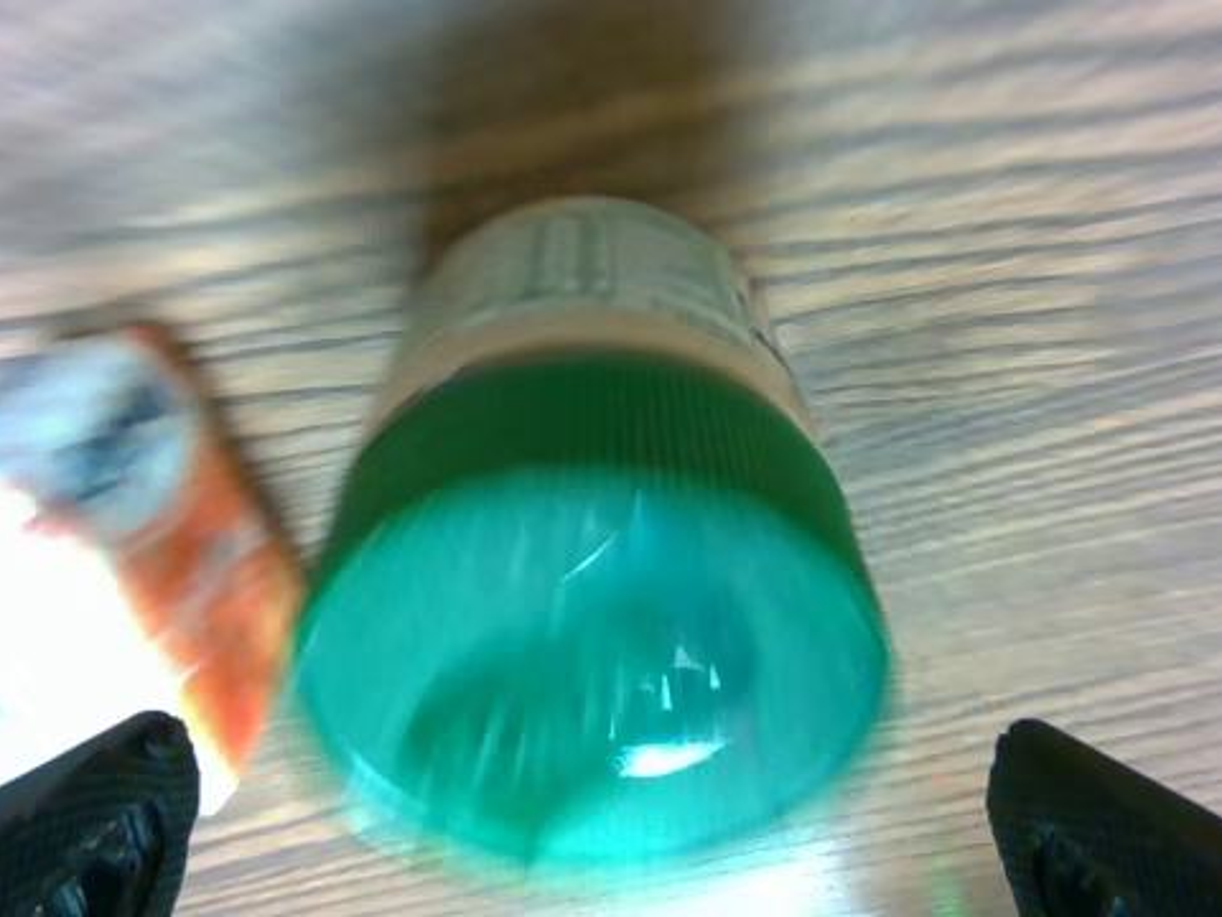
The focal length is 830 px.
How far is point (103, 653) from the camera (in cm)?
13.1
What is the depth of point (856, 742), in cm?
9.1
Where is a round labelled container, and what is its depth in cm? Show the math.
Location: (591, 686)
Edge pixels: (300, 664), (812, 443)
Apparent span = sqrt((812 - 300)^2 + (664 - 443)^2) = 558 px
True span ≈ 5.9 cm
Depth = focal length * true span / apparent span = 830 * 5.9 / 558 = 8.8 cm
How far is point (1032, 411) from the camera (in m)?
0.17
